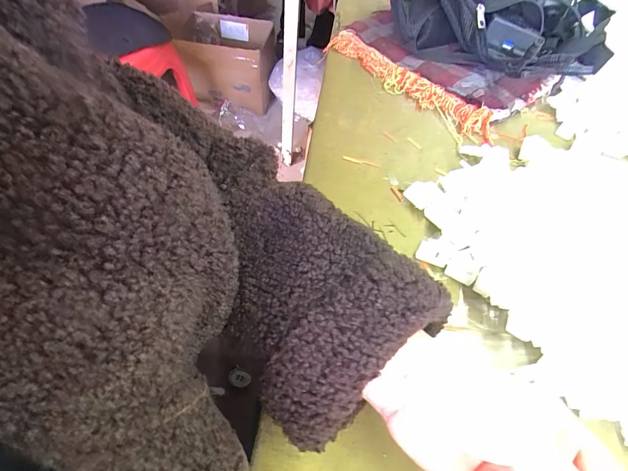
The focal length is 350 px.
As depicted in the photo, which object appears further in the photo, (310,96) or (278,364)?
(310,96)

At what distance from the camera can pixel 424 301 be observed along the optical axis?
193 millimetres

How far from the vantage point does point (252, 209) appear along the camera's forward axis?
9.01 inches

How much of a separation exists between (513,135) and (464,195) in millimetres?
176

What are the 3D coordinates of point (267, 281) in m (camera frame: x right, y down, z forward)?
(-0.029, 0.029, 0.217)

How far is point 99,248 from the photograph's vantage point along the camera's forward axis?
0.423 ft

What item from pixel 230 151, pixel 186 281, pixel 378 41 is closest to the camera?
pixel 186 281

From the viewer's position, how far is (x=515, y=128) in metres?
0.46

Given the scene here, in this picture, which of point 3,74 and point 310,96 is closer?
point 3,74

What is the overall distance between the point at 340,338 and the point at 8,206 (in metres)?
0.14

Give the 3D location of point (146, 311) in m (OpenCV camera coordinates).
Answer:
(-0.071, 0.032, 0.147)

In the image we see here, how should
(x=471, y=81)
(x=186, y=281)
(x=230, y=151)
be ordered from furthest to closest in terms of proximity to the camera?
1. (x=471, y=81)
2. (x=230, y=151)
3. (x=186, y=281)

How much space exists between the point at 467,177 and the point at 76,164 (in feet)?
1.11

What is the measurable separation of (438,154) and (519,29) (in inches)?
9.38

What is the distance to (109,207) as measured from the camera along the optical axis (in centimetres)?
13.1

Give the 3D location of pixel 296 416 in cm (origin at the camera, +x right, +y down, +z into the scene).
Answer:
(-0.9, 9.7, 18.6)

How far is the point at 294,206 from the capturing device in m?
0.23

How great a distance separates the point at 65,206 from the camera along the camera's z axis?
0.397 ft

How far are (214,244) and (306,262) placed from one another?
0.182 feet

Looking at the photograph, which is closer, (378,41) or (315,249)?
(315,249)

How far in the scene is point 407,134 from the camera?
0.43 metres

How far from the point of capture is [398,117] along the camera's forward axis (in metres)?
0.46

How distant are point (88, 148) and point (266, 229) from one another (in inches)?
4.79
